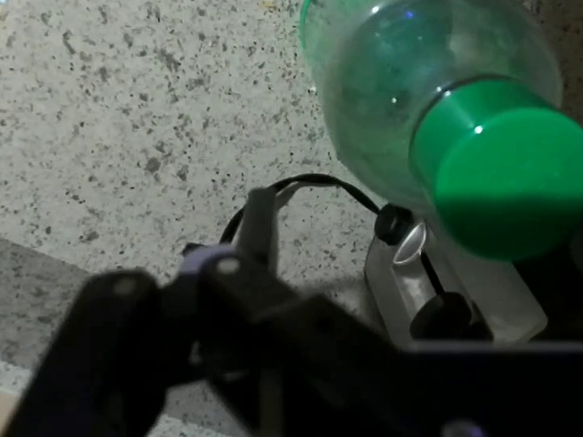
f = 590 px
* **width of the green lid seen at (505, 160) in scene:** 47 millimetres
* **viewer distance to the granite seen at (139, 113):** 389 millimetres
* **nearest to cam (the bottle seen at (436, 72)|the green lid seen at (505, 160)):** the green lid
